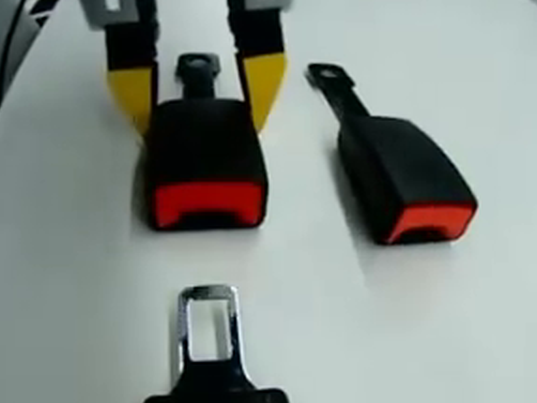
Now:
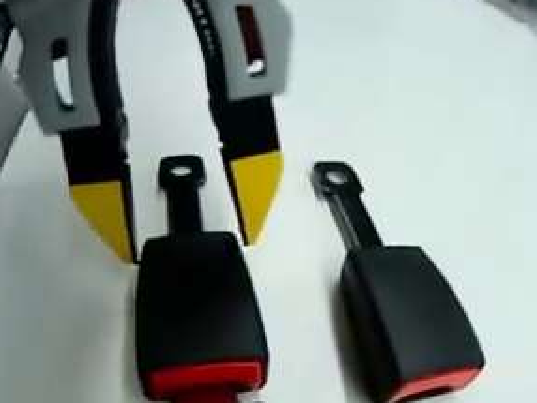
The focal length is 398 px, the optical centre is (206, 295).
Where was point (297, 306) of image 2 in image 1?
[300, 164]
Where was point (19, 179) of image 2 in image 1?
[39, 79]
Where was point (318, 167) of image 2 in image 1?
[313, 67]
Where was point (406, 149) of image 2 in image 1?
[395, 63]
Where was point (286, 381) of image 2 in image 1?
[293, 219]
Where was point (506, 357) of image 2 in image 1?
[497, 226]
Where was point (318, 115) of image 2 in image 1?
[314, 34]
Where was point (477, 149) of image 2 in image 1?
[463, 72]
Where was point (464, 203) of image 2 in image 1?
[450, 107]
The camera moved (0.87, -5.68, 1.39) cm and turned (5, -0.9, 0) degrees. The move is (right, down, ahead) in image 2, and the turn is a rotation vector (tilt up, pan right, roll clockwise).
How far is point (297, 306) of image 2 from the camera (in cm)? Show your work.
Match in image 1: (300, 164)
Lens distortion: too large to triangulate
Depth by eye ≈ 18.6 cm
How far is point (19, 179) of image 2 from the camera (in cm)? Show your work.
Match in image 1: (39, 79)
Lens distortion: too large to triangulate
Depth by eye ≈ 24.0 cm
